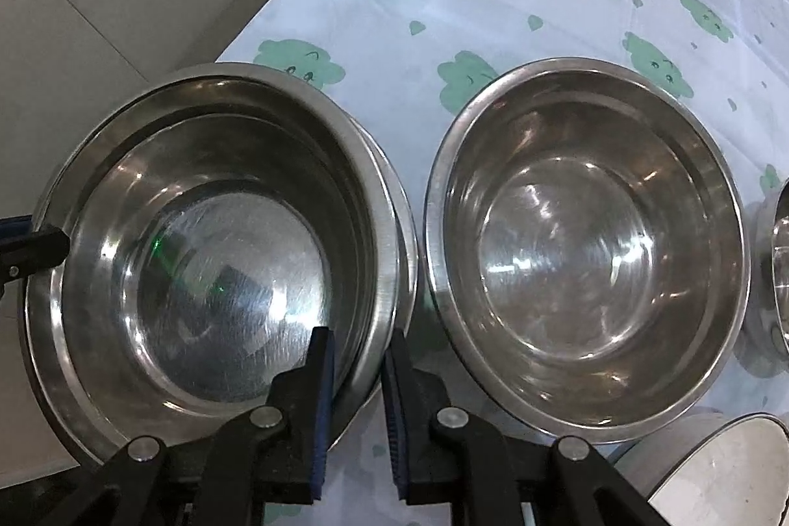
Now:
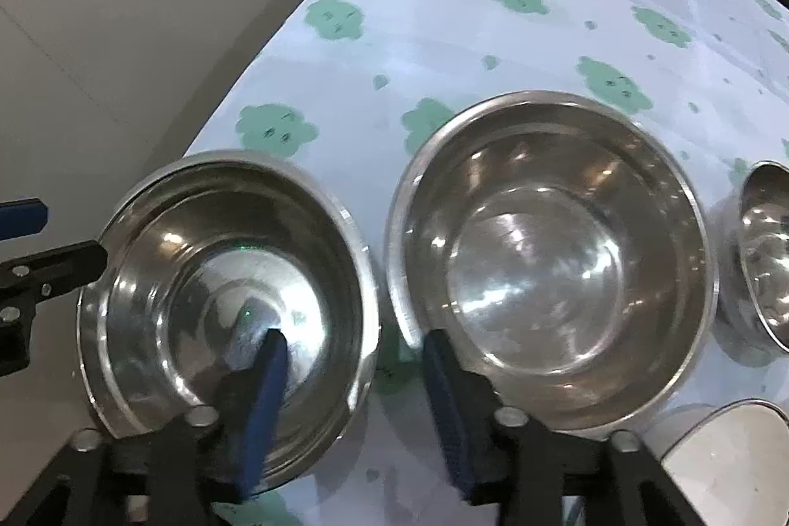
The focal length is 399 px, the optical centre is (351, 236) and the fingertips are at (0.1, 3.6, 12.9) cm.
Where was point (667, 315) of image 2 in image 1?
[695, 313]
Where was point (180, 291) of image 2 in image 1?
[157, 237]
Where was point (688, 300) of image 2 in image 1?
[719, 302]
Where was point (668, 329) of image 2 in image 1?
[697, 328]
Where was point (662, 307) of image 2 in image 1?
[690, 303]
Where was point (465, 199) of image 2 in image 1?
[506, 163]
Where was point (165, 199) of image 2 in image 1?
[155, 119]
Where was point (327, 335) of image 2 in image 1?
[327, 304]
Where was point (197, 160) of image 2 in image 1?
[199, 73]
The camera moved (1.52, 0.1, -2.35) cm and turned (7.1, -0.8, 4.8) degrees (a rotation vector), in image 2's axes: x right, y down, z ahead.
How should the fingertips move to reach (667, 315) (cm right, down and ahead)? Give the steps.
Same point in image 1: (695, 313)
Lens distortion: too large to triangulate
Depth by eye ≈ 16.1 cm
Right of the camera ≈ 16.9 cm
Down from the camera ≈ 4.2 cm
From the fingertips = (right, down, depth) − fingertips = (16.9, 4.2, 16.1) − (0.1, 3.6, 12.9) = (16.8, 0.6, 3.2) cm
Would closing now pinch that exact spot? no
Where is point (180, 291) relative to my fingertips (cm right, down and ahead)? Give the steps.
Same point in image 1: (157, 237)
Lens distortion: too large to triangulate
Depth by eye ≈ 24.4 cm
Right of the camera ≈ -11.3 cm
Down from the camera ≈ 3.6 cm
From the fingertips = (right, down, depth) − fingertips = (-11.3, 3.6, 24.4) − (0.1, 3.6, 12.9) = (-11.4, 0.0, 11.5) cm
Would closing now pinch that exact spot? no
